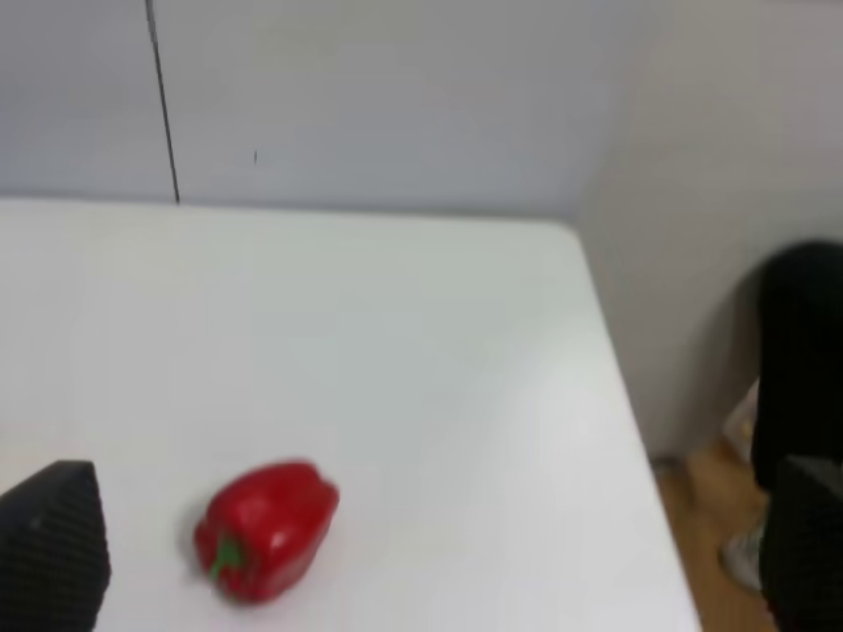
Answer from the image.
Laterally, the pepper lies away from the gripper tips by 3.8 inches to the left.
In this camera frame, the fingers aim at the pepper once they move down.
Depth-wise, along the approach, the pepper lies in front of the fingers by 11.9 inches.
